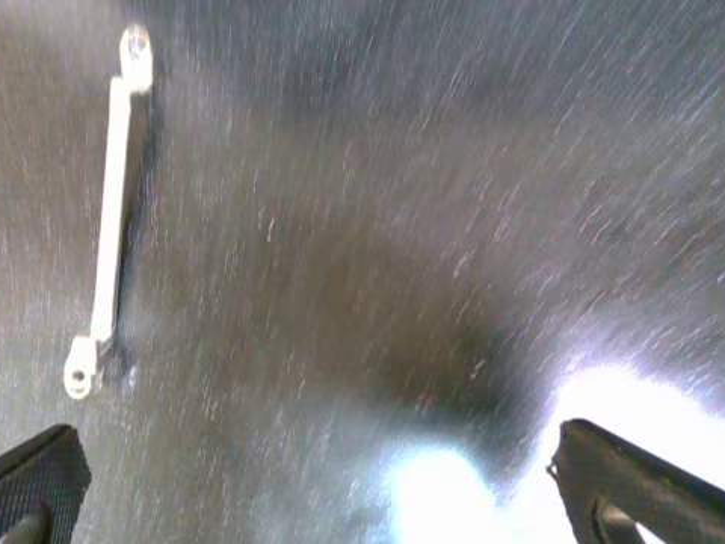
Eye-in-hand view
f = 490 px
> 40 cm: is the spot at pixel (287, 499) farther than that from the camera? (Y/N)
N.
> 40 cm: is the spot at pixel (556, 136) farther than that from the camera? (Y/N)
N.
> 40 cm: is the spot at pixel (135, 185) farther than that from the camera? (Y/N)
N.
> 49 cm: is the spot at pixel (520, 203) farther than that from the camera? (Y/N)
N.
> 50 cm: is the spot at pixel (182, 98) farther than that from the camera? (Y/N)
N.
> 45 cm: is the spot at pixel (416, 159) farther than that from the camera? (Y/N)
N.
